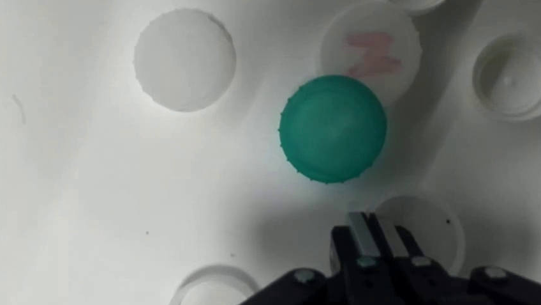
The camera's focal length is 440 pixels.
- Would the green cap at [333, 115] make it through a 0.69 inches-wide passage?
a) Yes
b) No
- b
